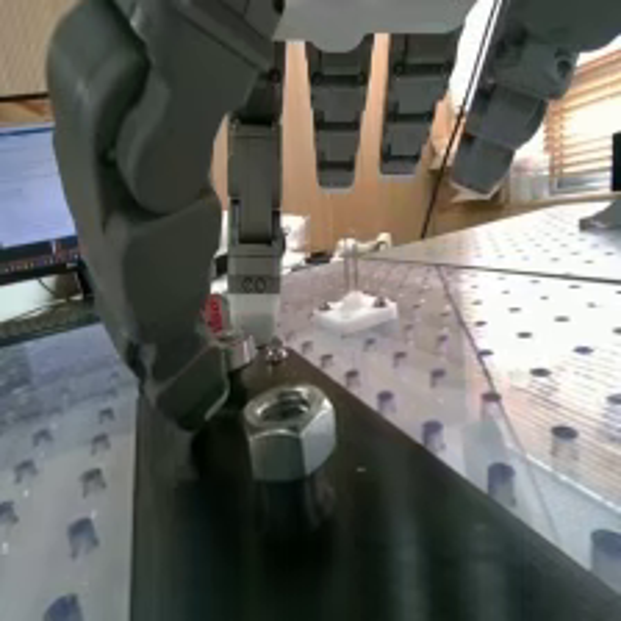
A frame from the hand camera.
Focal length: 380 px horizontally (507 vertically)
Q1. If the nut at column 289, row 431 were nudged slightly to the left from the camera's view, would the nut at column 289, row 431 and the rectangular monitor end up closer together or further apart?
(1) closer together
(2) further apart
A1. 1

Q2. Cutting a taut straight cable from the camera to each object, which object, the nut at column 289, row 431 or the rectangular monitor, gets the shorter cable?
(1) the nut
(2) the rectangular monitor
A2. 1

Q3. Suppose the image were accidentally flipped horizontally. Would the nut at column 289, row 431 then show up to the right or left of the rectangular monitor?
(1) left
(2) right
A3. 1

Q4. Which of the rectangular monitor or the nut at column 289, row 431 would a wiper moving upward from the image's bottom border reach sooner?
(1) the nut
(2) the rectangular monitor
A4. 1

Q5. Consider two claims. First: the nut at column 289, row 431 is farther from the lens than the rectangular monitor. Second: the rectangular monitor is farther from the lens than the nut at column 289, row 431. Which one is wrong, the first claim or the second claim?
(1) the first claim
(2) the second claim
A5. 1

